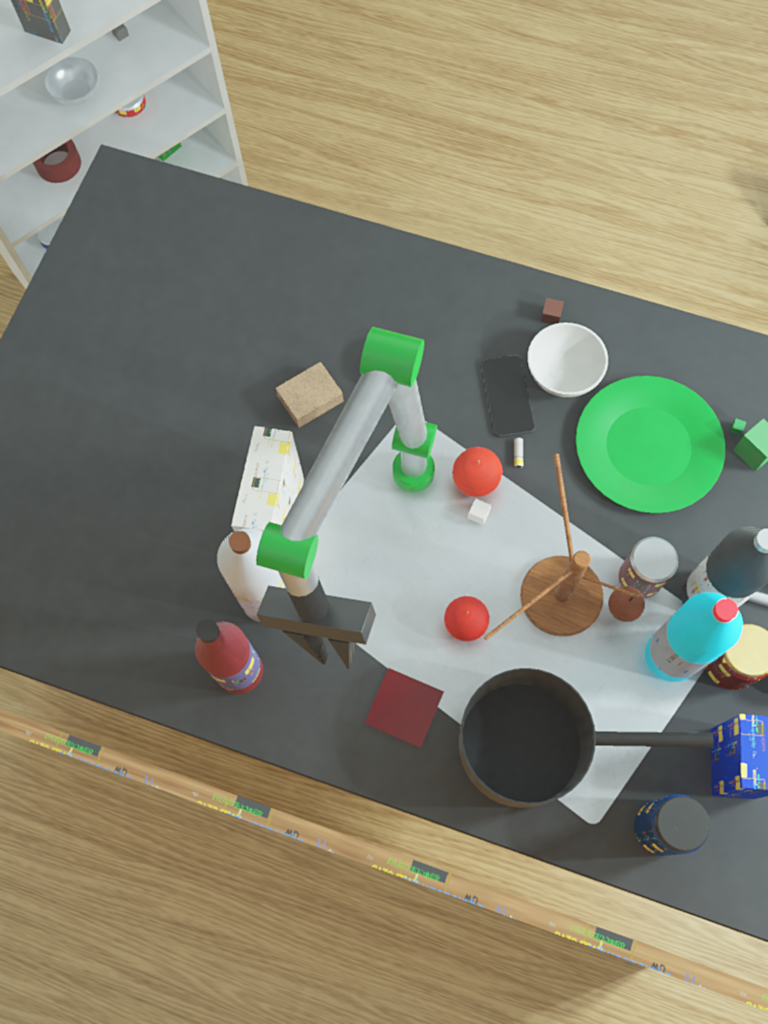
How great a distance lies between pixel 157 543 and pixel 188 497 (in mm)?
95

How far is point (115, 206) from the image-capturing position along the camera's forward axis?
6.628ft

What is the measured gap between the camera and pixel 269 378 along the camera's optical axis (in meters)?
1.896

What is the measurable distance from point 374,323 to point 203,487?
431mm

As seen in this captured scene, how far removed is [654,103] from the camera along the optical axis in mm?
3164

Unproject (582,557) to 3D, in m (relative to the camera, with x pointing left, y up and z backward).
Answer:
(-0.289, -0.066, -1.547)

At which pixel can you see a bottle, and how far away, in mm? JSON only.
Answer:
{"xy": [694, 637], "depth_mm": 1481}

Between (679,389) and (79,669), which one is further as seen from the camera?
(679,389)

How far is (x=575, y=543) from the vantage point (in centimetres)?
178.4

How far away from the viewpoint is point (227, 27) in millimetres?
3287

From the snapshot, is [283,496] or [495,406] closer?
[283,496]

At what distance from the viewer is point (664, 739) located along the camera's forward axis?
5.072 feet

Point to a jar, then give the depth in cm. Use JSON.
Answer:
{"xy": [742, 660], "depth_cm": 160.2}

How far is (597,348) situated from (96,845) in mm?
1634

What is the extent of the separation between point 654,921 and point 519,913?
155.6 centimetres

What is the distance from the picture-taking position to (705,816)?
58.88 inches

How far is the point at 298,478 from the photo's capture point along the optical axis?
1.772m

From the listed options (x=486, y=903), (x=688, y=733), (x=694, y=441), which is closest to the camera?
(x=486, y=903)

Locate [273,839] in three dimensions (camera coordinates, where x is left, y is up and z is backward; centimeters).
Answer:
(26.0, -77.1, -249.9)
